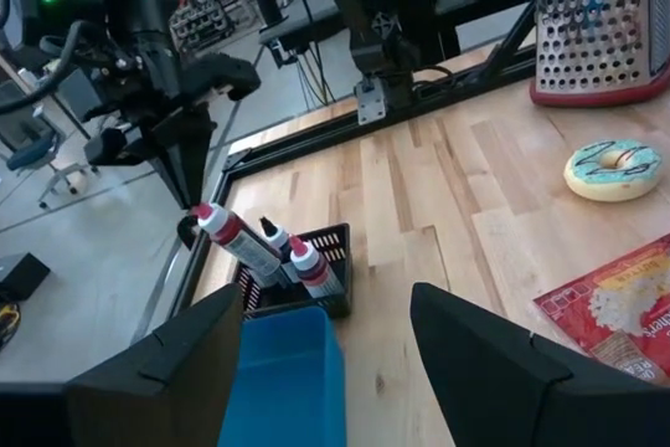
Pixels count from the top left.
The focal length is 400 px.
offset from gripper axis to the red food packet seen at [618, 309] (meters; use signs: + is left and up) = -0.253, -0.117
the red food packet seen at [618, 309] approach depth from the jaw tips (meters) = 0.184
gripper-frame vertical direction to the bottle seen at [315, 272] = down
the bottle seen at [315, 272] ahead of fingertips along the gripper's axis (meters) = 0.286
